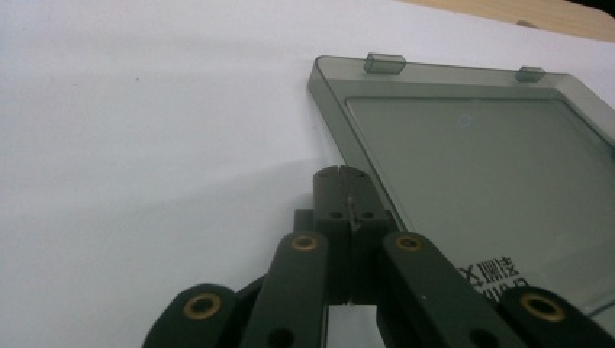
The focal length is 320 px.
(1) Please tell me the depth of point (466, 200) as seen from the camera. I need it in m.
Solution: 0.129
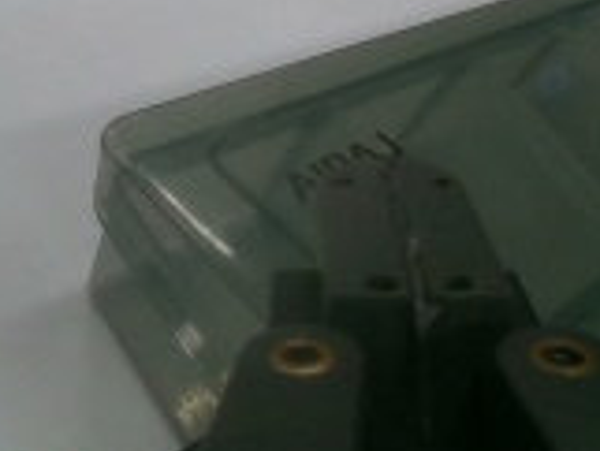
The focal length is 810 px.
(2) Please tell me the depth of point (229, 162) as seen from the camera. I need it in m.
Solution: 0.132
